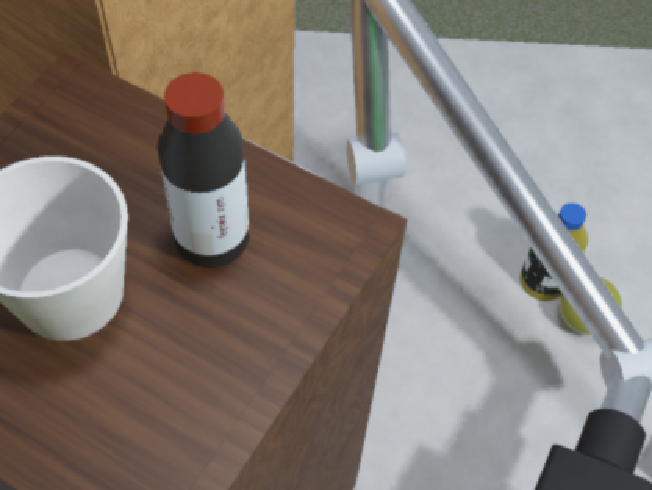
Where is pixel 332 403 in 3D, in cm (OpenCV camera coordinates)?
(0.4, 11.2, 65.6)

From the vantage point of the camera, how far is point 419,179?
1.268 metres

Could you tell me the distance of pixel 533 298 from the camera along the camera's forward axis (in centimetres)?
117.3

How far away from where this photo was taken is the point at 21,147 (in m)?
0.612

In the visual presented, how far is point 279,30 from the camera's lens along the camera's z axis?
36.89 inches

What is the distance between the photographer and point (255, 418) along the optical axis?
0.515 metres

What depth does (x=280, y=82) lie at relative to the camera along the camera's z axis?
3.291 feet

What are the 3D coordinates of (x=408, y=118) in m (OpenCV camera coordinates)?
(0.118, -0.181, 1.326)

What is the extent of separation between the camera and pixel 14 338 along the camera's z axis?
0.537m

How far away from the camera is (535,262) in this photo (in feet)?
3.683

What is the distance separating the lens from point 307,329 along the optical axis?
1.792ft
